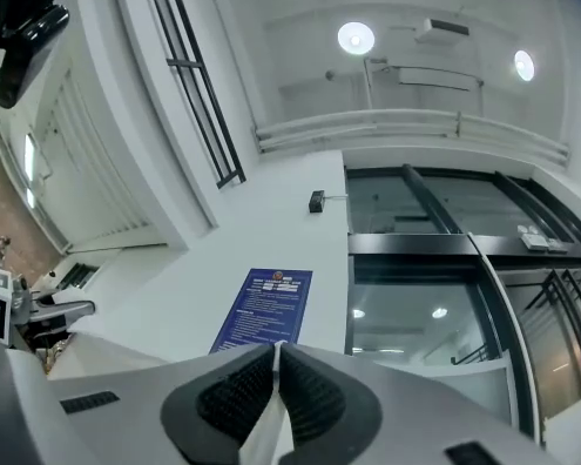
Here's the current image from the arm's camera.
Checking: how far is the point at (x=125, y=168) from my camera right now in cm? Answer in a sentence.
It's about 83.3 cm away.
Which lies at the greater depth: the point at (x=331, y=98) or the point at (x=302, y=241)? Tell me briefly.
Farther: the point at (x=331, y=98)
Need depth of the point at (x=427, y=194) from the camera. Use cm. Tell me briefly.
171.5 cm, roughly.
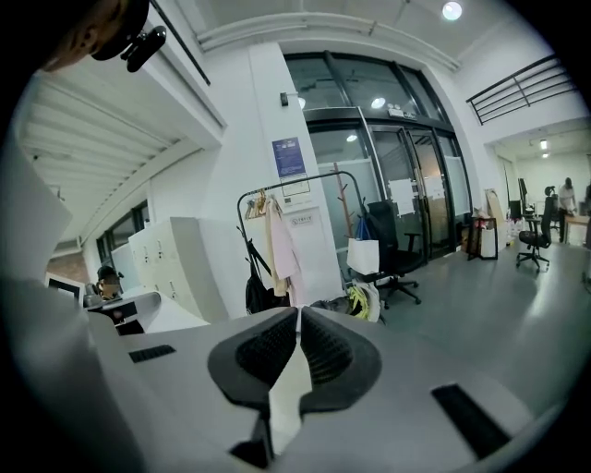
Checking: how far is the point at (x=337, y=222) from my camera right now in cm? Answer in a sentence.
It's about 191.1 cm away.
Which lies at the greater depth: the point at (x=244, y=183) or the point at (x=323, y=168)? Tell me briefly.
Farther: the point at (x=323, y=168)
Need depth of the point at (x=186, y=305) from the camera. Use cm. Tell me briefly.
117.8 cm, roughly.
